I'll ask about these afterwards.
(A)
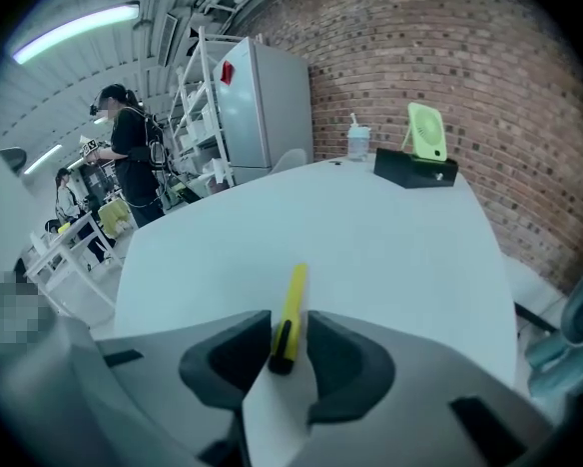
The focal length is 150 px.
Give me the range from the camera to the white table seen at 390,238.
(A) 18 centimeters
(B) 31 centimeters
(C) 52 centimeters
(A)
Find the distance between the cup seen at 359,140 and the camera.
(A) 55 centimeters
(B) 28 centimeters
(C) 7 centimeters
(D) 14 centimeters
(A)
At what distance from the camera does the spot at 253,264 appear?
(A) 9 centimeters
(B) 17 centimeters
(B)
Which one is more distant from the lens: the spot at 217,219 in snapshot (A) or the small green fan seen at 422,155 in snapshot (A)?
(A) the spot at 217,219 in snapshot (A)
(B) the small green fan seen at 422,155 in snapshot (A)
(B)
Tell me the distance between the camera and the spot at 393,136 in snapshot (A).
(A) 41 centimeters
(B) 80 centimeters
(B)
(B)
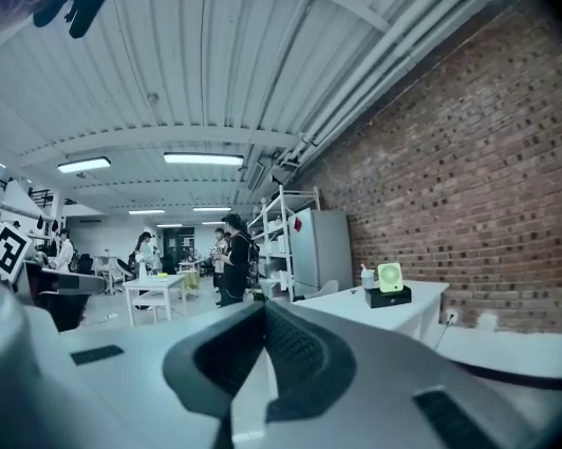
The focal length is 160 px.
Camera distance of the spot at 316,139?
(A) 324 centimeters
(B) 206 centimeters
(B)
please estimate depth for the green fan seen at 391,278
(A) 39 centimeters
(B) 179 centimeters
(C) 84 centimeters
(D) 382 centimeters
(C)
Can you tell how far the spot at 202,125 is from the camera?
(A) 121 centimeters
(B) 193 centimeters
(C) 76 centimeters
(B)
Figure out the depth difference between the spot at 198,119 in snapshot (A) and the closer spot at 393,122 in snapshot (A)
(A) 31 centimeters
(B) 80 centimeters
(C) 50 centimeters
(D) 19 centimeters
(B)
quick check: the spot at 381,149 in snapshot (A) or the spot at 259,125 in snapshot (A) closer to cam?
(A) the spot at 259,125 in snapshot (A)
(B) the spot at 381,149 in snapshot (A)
(B)
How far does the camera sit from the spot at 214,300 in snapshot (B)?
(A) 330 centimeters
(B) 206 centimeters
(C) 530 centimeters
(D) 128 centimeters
(A)
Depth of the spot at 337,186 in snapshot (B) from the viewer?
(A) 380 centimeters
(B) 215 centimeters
(B)
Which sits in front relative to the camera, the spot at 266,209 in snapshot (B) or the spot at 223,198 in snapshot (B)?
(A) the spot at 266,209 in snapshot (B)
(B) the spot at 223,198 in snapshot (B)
(A)
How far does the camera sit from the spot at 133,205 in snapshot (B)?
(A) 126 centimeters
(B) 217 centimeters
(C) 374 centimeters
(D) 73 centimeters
(C)
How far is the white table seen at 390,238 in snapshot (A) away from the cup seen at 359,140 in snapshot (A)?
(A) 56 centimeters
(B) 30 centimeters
(A)
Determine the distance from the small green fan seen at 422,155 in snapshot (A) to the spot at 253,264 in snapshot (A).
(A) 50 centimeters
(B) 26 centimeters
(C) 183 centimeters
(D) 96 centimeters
(A)
